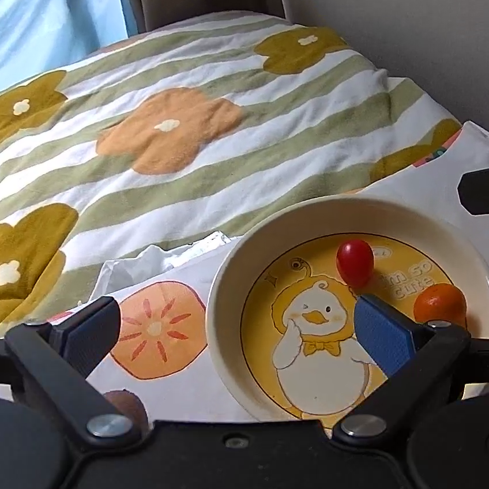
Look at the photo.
Dragging the duck bowl near <484, 267> to the left in the image: toward the centre or away from the centre?
=> toward the centre
If one sentence says the cherry tomato near <355, 262> is not left of centre and another says the cherry tomato near <355, 262> is not right of centre, which sentence is wrong, the first or the second?
=> the second
